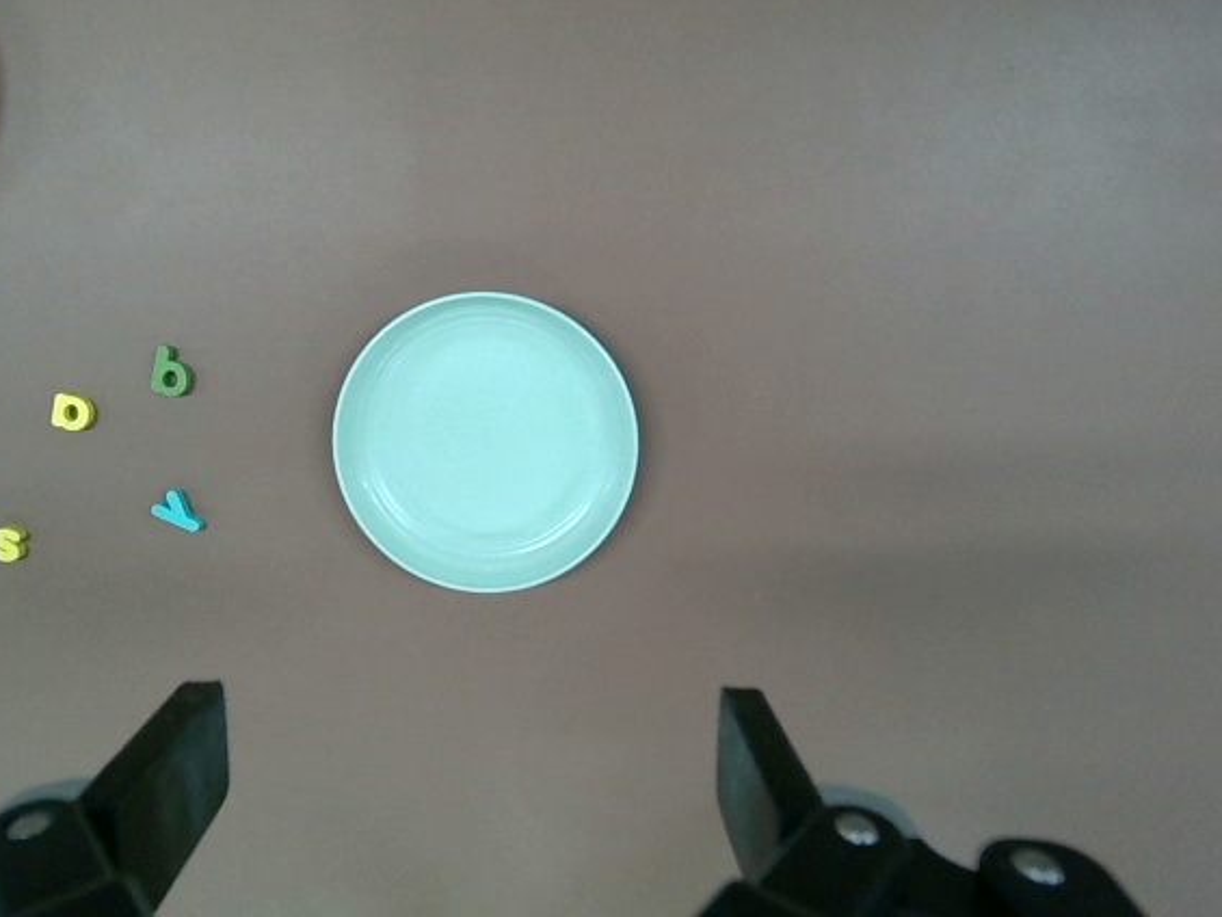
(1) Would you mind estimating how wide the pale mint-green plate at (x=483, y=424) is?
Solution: I'd say 19.7 centimetres.
